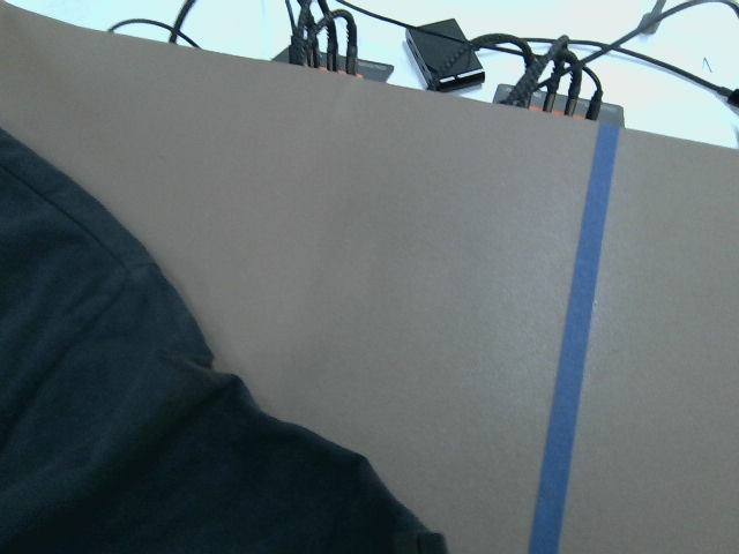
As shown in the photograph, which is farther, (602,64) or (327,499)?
(602,64)

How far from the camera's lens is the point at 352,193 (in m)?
0.276

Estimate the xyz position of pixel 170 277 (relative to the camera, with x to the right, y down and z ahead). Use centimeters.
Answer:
(-9.7, 0.1, 25.8)

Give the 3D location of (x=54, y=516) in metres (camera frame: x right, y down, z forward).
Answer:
(-0.118, 0.090, 0.198)

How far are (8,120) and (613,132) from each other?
34.6cm

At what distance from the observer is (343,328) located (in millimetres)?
240

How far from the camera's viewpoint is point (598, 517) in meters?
0.198

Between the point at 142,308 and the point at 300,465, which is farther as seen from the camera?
the point at 142,308

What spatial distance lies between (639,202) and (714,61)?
290mm

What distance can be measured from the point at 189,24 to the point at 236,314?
0.389 meters

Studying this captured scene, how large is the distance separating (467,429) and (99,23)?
1.745 feet

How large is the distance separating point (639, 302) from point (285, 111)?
0.210 meters

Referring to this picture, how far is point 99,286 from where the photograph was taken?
0.824 ft

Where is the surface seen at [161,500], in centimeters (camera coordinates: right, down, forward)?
(-8.2, 8.8, 20.8)

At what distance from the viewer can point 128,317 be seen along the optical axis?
0.237 meters

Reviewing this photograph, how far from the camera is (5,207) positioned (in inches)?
10.86

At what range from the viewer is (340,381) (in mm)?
228

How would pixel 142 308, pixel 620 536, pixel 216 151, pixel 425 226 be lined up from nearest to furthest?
pixel 620 536 → pixel 142 308 → pixel 425 226 → pixel 216 151

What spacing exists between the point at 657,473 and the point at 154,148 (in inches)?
11.38

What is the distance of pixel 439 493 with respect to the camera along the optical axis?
0.674 ft

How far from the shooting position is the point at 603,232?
0.844 ft

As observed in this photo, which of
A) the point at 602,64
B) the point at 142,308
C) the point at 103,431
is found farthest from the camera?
the point at 602,64

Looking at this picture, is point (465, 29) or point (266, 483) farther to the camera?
point (465, 29)
